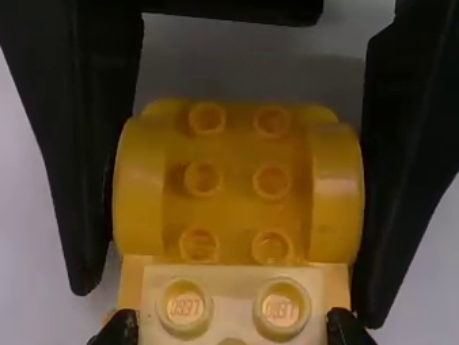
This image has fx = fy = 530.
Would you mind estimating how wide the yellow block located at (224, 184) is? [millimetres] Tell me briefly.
The estimated width of the yellow block located at (224, 184) is 32 mm.

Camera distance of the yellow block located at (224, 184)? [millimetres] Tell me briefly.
From the lens, the yellow block located at (224, 184) is about 102 mm away.

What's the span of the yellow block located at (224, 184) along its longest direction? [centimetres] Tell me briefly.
At full length, the yellow block located at (224, 184) measures close to 4.7 cm.

